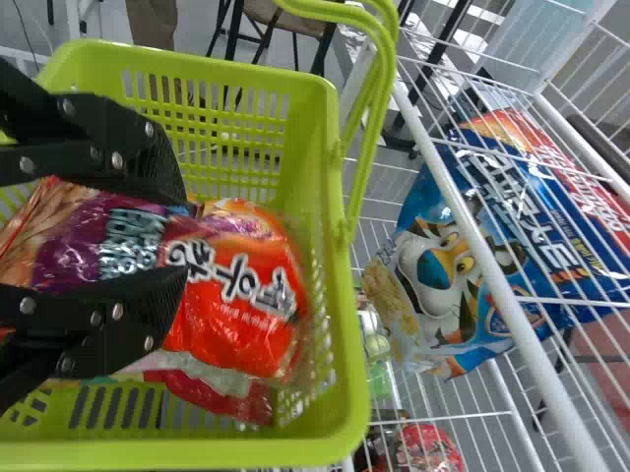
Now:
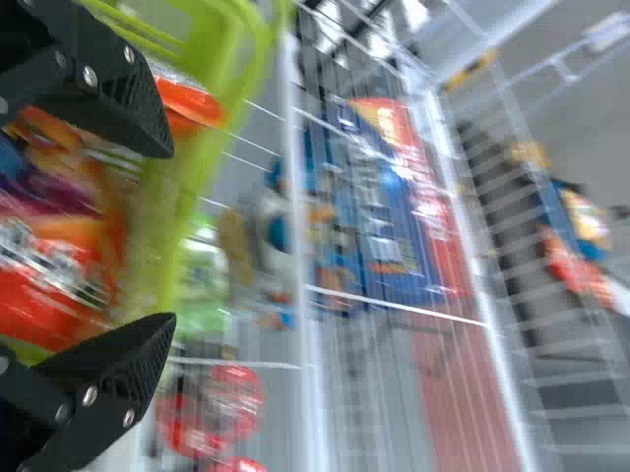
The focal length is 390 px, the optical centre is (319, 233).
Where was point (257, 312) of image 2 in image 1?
[429, 360]
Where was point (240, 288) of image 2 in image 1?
[405, 338]
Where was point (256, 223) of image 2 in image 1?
[404, 268]
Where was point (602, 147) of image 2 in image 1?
out of view
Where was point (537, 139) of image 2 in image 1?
out of view
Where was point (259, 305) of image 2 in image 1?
[430, 351]
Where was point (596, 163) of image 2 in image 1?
out of view
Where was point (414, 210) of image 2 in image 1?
[577, 207]
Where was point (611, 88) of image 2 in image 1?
out of view
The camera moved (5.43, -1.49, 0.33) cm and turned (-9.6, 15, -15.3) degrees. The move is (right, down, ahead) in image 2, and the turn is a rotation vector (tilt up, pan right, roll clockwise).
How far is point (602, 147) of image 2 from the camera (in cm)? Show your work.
Match in image 1: out of view, so can't triangulate
Depth by eye ≈ 148.4 cm
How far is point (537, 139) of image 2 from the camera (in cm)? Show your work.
Match in image 1: out of view, so can't triangulate
Depth by eye ≈ 155.5 cm
